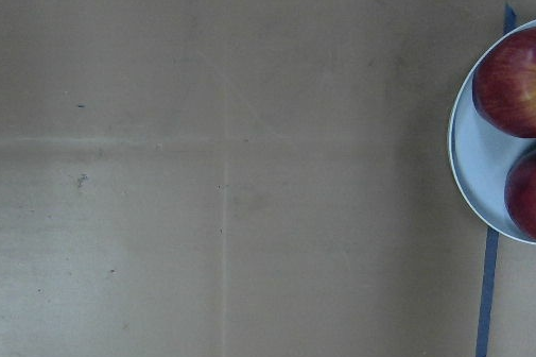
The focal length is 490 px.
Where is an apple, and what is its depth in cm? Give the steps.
Location: (505, 78)
Opposite edges: (504, 38), (504, 131)
Span in pixels = 131 - 38 = 93 px
Real span ~ 6.5 cm
Distance from the camera = focal length * real span / span in pixels = 490 * 6.5 / 93 = 34.2 cm
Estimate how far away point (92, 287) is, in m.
0.430
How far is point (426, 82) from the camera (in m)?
0.401
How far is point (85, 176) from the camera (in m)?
0.415
